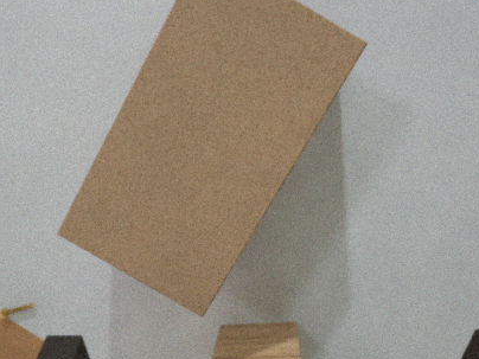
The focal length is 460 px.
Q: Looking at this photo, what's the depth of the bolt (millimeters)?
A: 333 mm.
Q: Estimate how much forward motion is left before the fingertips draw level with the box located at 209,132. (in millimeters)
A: 124 mm.
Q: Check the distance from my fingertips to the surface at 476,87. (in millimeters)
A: 249 mm.
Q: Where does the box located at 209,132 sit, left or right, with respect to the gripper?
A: Left.
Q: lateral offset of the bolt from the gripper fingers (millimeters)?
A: 177 mm to the left.
